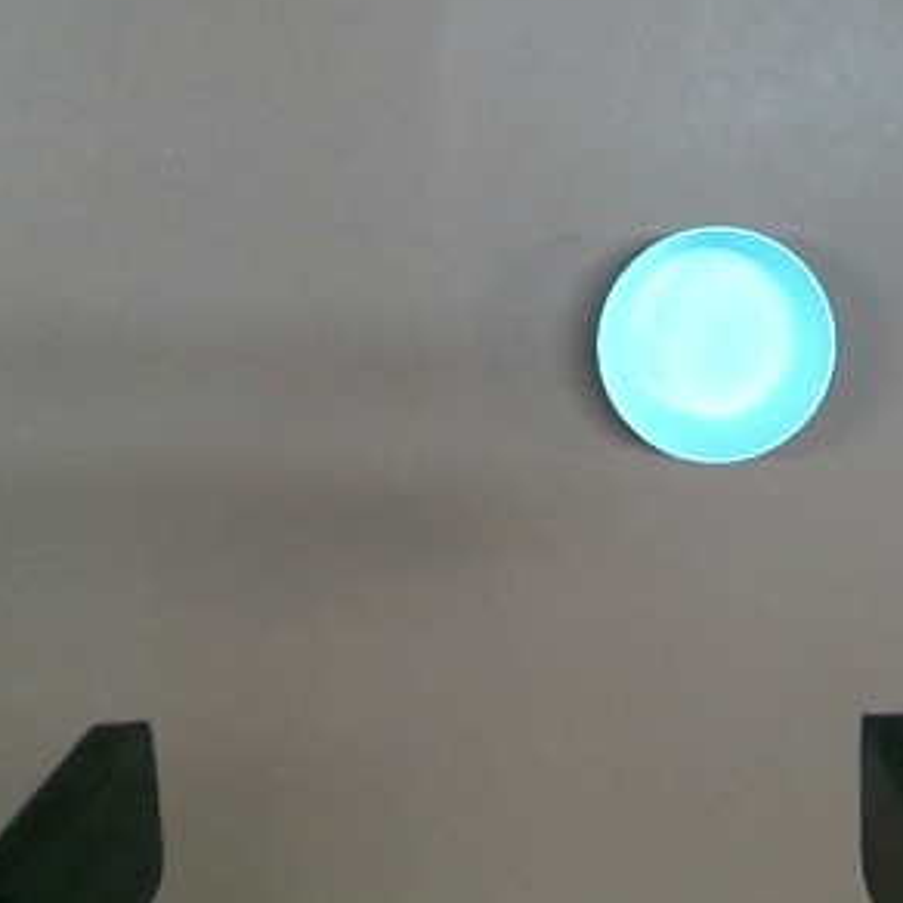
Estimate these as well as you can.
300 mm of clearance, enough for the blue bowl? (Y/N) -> Y
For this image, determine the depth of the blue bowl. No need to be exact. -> 641 mm
